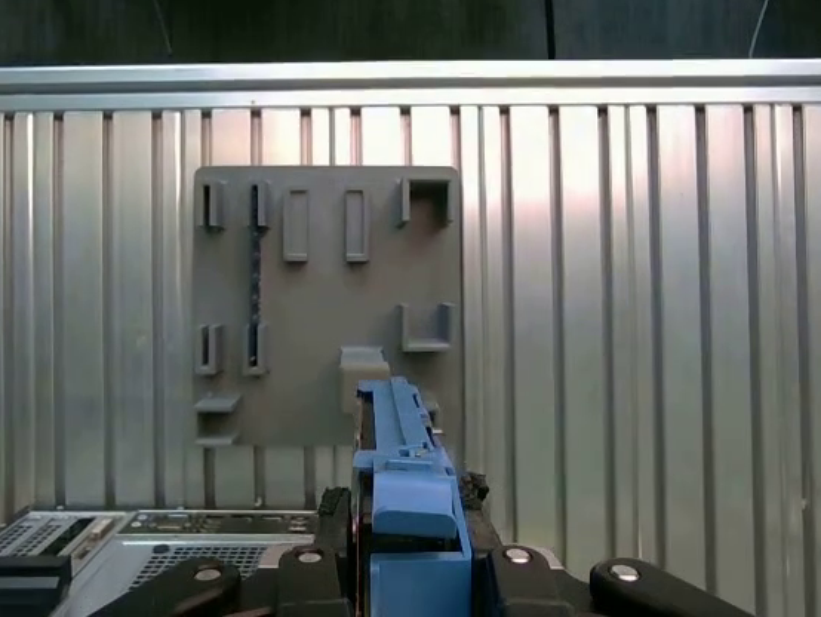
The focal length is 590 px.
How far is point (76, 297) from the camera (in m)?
0.461
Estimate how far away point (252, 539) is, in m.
0.400
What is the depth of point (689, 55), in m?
1.287
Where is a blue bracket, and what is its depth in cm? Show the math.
Position in the image: (415, 491)
Endpoints: (371, 503), (458, 493)
Span in pixels = √((458 - 371)² + (503 - 493)²) = 88 px
Real span ≈ 1.9 cm
Distance from the camera = focal length · real span / span in pixels = 590 · 1.9 / 88 = 12.7 cm
